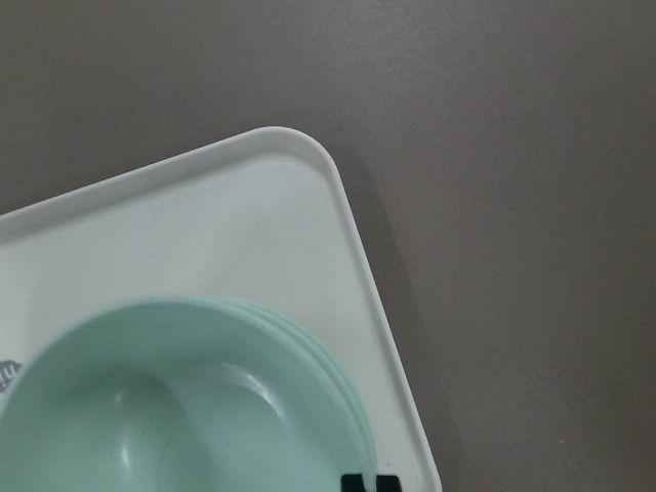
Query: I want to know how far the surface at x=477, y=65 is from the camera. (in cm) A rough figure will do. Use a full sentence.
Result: The camera is separated from the surface at x=477, y=65 by 25cm.
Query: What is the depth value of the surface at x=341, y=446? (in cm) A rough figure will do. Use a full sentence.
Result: The z-distance from the camera to the surface at x=341, y=446 is 21cm.
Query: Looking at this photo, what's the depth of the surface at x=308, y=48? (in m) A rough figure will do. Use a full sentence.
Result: The range from the camera to the surface at x=308, y=48 is 0.25m.
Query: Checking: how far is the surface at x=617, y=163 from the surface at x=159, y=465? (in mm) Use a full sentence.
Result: From the surface at x=617, y=163 to the surface at x=159, y=465 it is 262mm.
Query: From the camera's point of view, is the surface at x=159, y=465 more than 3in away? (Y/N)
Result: Y
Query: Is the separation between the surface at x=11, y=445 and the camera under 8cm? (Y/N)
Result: N
